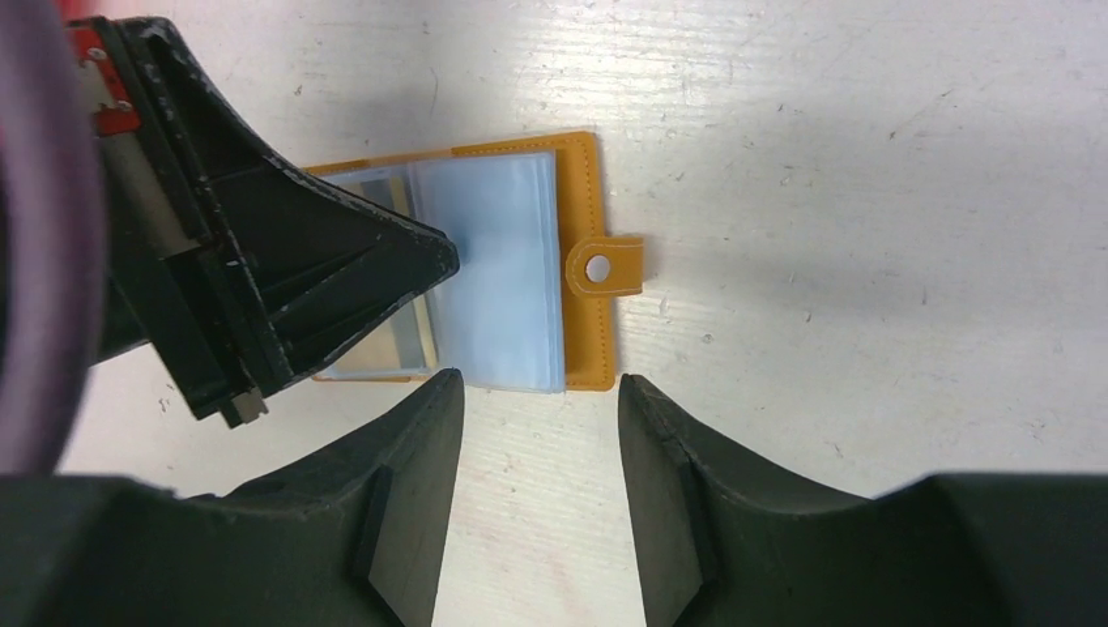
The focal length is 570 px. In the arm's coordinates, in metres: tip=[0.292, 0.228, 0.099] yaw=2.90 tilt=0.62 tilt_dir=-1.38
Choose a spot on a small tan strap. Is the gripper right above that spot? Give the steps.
Small tan strap: pixel (605, 257)
Spot straight below the gripper: (602, 294)
Offset right in the picture ~ 0.003 m
Offset up in the picture ~ 0.016 m
Picture right, in the arm's axes = (cos(yaw), sin(yaw)) = (cos(2.90), sin(2.90)) = (-0.971, 0.239)
Picture up, in the arm's axes = (-sin(yaw), cos(yaw)) = (-0.239, -0.971)
Move = offset right * picture right + offset up * picture up = 0.003 * (-0.971, 0.239) + 0.016 * (-0.239, -0.971) = (-0.007, -0.015) m
New position = tip + move = (0.292, 0.228) + (-0.007, -0.015) = (0.285, 0.213) m
Distance to move = sqrt((-0.007)**2 + (-0.015)**2) = 0.017 m
Lined up (within 0.02 m)? 0.017 < 0.02, so yes
